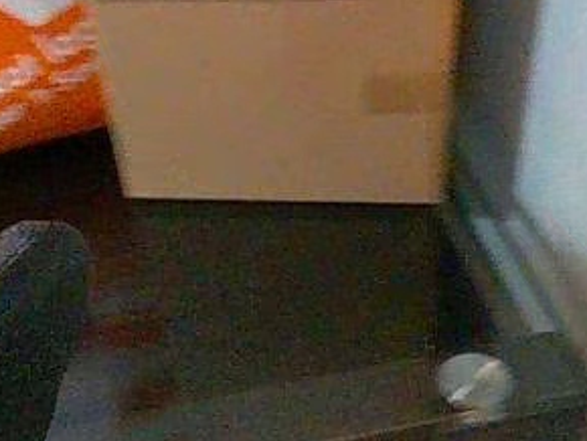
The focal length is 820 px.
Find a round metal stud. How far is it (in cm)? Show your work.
Position in the image: (474, 381)
Edge pixels: (438, 388), (513, 388)
Apparent size = 513 - 438 = 75 px
Physical size ≈ 3.2 cm
Distance = focal length × physical size / apparent size = 820 × 3.2 / 75 = 35.0 cm
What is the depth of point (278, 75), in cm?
39.4
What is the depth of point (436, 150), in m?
0.42
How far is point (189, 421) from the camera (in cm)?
34.5
